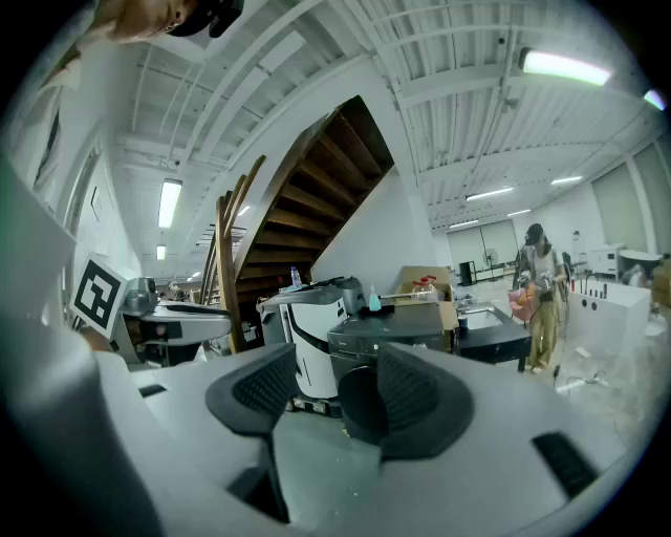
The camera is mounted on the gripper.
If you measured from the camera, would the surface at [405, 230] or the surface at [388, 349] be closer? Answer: The surface at [388, 349].
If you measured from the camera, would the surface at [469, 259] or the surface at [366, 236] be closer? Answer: The surface at [366, 236].
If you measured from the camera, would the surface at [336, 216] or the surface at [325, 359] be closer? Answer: The surface at [325, 359].
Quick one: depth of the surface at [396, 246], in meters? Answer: 2.02 m.
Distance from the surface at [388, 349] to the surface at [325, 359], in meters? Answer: 1.11 m.
